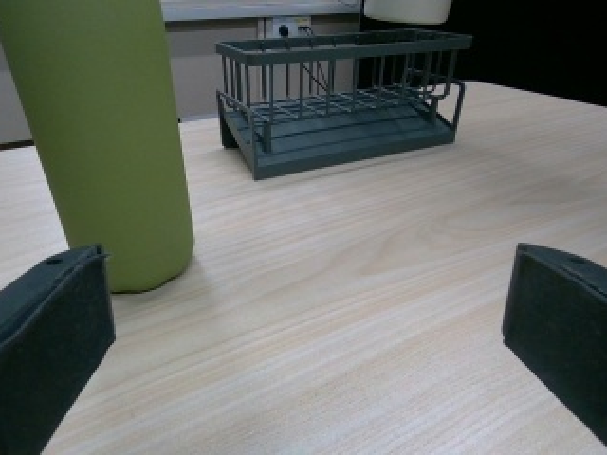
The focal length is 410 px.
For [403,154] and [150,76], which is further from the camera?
[403,154]

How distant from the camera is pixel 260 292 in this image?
23.1 cm

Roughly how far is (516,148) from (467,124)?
91 mm

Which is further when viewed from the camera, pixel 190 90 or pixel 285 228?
pixel 190 90

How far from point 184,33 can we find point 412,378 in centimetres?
160.4

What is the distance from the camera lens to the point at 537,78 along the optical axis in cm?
114.8

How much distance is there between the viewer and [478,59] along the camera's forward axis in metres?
1.309

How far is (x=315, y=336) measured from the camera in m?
0.203

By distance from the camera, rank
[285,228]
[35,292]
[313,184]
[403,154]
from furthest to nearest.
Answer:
[403,154], [313,184], [285,228], [35,292]

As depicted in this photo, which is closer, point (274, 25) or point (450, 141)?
point (450, 141)

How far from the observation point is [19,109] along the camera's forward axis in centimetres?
133.1

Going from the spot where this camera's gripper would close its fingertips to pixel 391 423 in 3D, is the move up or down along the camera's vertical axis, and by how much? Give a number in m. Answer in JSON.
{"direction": "down", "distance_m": 0.070}

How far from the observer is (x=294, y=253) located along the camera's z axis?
0.265 m

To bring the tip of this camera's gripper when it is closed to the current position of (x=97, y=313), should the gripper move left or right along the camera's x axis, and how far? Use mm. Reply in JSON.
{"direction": "left", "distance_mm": 43}

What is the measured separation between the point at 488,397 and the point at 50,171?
0.731 ft

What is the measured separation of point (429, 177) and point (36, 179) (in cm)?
35.5

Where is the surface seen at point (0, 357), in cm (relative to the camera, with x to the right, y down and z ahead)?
(-4.2, 1.8, 5.3)

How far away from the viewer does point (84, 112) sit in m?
0.171

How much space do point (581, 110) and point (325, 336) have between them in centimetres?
56.3

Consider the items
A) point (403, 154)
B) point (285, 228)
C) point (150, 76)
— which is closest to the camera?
point (150, 76)

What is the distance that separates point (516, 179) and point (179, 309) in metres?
0.311

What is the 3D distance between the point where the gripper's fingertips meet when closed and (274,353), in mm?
95

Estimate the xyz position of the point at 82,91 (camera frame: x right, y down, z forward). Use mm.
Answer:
(-93, -57, 167)

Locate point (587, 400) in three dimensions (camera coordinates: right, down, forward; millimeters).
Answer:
(51, 32, 78)

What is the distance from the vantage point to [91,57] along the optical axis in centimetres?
16.2

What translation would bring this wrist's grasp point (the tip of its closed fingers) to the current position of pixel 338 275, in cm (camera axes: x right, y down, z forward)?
(1.9, 2.1, 13.1)

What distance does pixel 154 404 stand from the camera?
16.6 centimetres
